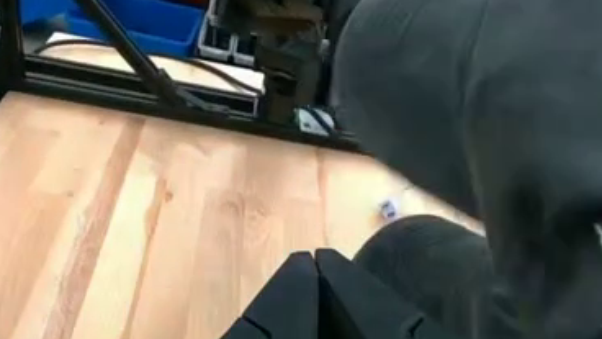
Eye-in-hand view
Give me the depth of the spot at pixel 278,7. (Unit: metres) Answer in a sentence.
The spot at pixel 278,7 is at a depth of 0.395 metres.
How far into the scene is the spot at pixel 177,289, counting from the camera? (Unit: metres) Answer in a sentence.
The estimated depth of the spot at pixel 177,289 from the camera is 0.490 metres.
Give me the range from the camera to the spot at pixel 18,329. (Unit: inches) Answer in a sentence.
Measured from the camera, the spot at pixel 18,329 is 16.3 inches away.
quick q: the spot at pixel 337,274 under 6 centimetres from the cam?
no
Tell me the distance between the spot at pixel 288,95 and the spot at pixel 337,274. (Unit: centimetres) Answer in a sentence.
The distance separating the spot at pixel 288,95 and the spot at pixel 337,274 is roughly 62.6 centimetres.
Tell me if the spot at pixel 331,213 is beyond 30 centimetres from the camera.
yes
